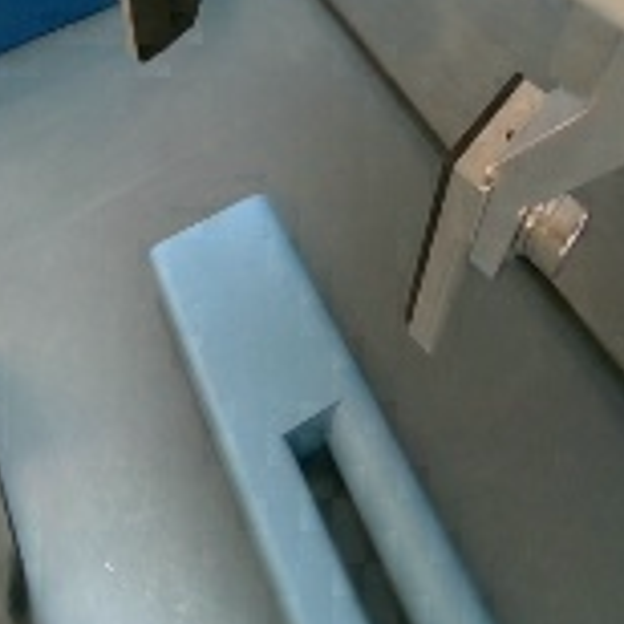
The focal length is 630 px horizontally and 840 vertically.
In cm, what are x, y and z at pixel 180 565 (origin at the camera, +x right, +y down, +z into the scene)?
(-4.3, 6.1, 20.3)

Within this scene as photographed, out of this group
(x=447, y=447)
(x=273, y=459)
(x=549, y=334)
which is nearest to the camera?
(x=273, y=459)

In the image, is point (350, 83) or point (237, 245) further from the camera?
point (350, 83)

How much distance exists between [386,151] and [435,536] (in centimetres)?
14.3

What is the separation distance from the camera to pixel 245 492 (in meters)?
0.196

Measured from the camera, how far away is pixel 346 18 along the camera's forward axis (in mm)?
322

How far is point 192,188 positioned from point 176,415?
8.5cm

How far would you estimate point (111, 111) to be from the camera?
29.6 cm

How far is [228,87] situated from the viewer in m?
0.306

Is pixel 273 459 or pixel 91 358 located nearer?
pixel 273 459

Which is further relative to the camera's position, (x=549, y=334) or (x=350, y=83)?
(x=350, y=83)

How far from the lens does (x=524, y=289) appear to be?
0.850 feet

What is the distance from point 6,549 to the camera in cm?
19.4

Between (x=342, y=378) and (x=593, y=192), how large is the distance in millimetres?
112

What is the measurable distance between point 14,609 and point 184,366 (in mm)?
83

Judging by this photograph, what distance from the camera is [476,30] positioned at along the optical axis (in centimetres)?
27.7

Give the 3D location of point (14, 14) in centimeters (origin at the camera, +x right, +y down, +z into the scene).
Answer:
(-15.2, -11.4, 30.4)

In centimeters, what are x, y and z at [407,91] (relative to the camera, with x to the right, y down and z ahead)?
(4.4, -7.8, 29.7)

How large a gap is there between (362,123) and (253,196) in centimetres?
7.6

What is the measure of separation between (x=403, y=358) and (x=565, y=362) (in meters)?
0.060

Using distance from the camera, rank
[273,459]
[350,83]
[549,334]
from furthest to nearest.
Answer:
[350,83] > [549,334] > [273,459]

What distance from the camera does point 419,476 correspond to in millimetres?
222

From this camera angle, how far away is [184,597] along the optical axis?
7.84 inches
